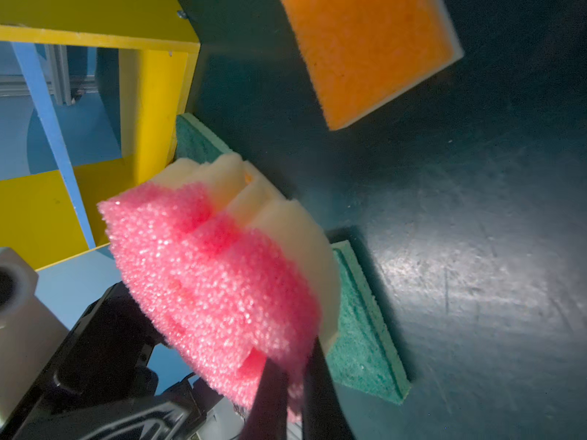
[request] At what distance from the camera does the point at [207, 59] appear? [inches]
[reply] 9.8 inches
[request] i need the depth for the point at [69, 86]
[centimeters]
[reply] 58.7 centimeters
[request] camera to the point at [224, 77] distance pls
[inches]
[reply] 9.4 inches
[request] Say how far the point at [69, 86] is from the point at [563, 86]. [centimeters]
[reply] 87.4 centimeters
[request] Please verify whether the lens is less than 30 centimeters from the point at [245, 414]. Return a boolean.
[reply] false
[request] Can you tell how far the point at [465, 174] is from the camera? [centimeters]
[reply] 12.7 centimeters
